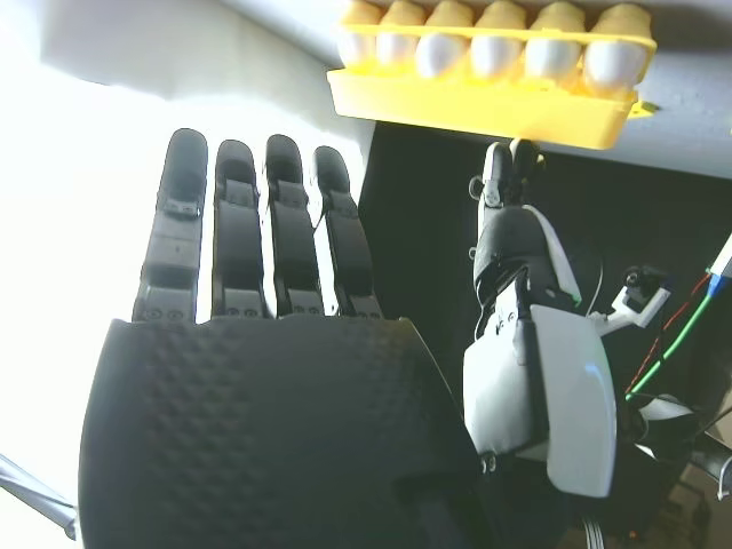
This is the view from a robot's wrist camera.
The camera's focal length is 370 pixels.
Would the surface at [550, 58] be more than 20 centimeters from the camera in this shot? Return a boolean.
True

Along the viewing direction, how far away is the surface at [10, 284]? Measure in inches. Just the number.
12.3

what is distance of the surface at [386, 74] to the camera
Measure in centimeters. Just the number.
33.8

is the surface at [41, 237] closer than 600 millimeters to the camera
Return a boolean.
True

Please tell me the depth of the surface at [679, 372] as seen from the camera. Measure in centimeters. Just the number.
80.5

